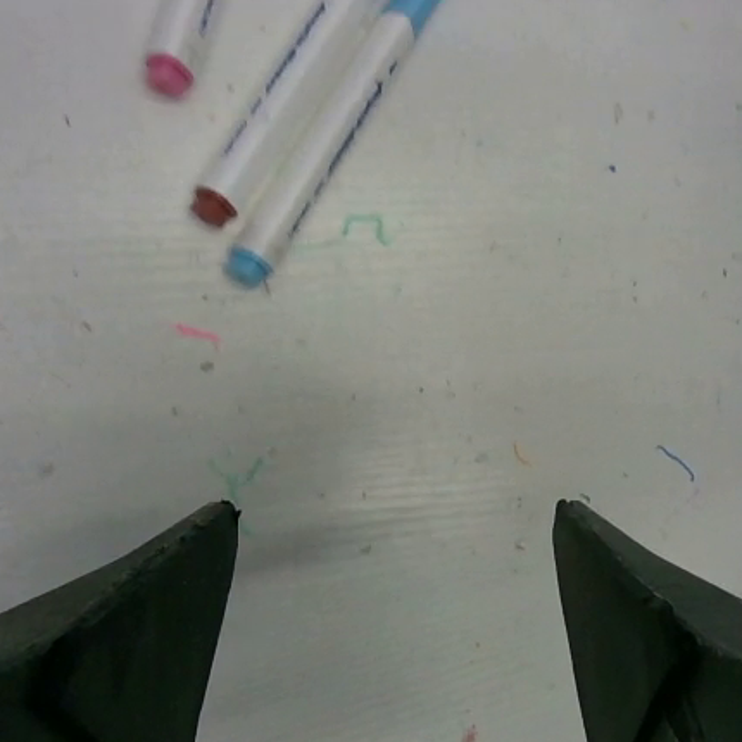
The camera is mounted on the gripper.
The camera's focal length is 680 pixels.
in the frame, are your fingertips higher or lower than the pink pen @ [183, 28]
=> lower
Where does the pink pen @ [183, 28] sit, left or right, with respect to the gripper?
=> left
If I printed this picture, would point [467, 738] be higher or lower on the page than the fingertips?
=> lower
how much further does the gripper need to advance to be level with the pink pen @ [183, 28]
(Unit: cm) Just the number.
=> 11
